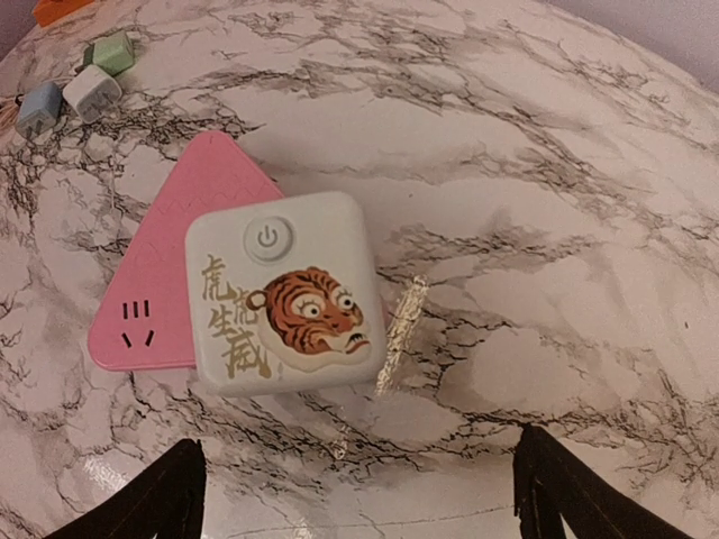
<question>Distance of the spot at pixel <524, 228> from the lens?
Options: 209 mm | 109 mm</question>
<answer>209 mm</answer>
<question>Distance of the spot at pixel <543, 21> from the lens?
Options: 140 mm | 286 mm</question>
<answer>286 mm</answer>
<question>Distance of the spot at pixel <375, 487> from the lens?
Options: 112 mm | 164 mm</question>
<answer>164 mm</answer>
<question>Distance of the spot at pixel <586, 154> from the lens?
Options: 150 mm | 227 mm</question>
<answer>227 mm</answer>
